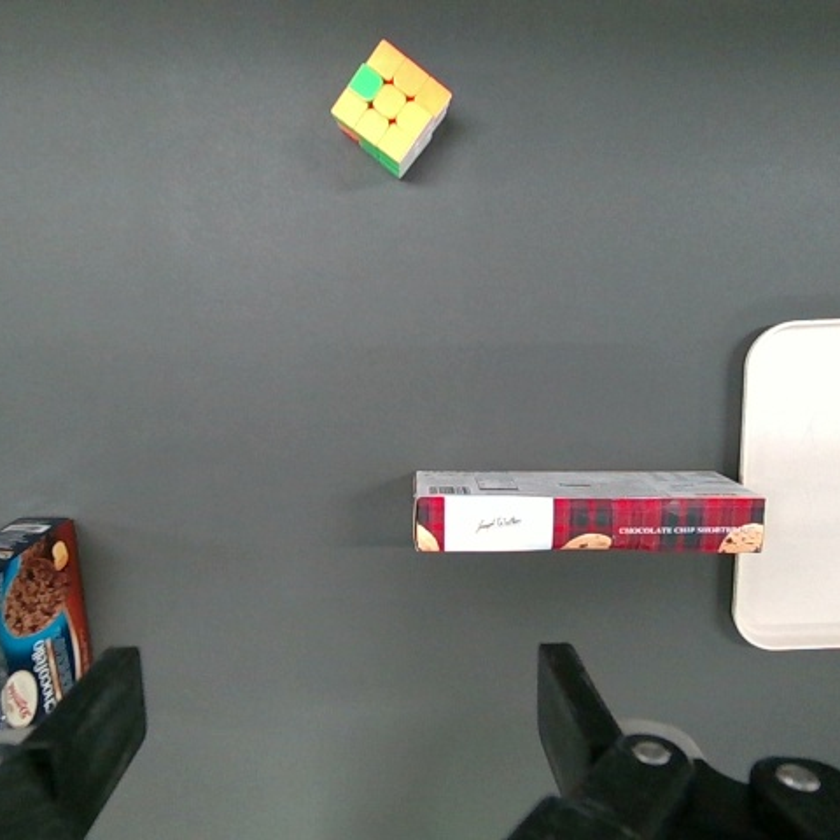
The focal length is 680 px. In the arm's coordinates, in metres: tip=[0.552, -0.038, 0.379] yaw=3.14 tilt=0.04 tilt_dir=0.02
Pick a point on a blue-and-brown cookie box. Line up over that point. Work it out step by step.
Blue-and-brown cookie box: pixel (6, 627)
Spot straight below the gripper: (384, 416)
Error right in the image ~ -0.250 m
Error up in the image ~ -0.123 m
Image right, in the arm's axes = (cos(yaw), sin(yaw)) = (cos(3.14), sin(3.14)) = (-1.000, 0.002)
Image up, in the arm's axes = (-sin(yaw), cos(yaw)) = (-0.002, -1.000)
Move = error right * image right + error up * image up = -0.250 * (-1.000, 0.002) + (-0.123) * (-0.002, -1.000) = (0.250, 0.122) m
New position = tip + move = (0.552, -0.038) + (0.250, 0.122) = (0.802, 0.084) m
Distance to move = sqrt(0.250**2 + 0.122**2) = 0.278 m
Lined up to begin with (within 0.02 m)? 0.278 >= 0.02, so no
